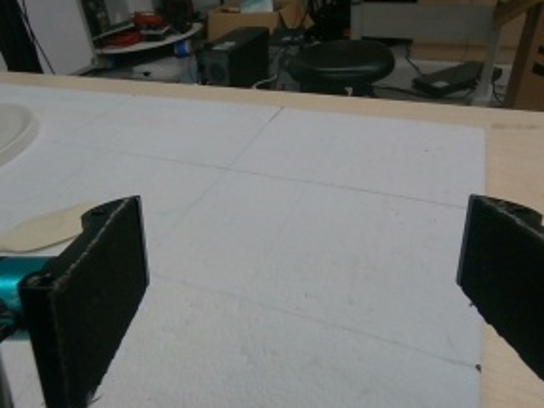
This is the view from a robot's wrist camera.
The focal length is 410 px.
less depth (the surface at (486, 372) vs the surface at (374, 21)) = surface at (486, 372)
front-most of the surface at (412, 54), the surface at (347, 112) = surface at (347, 112)
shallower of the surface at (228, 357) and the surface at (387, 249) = surface at (228, 357)
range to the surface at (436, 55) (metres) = 2.379
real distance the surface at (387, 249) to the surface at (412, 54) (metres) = 2.468
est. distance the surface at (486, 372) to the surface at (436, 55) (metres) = 2.524
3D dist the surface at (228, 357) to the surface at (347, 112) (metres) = 0.294
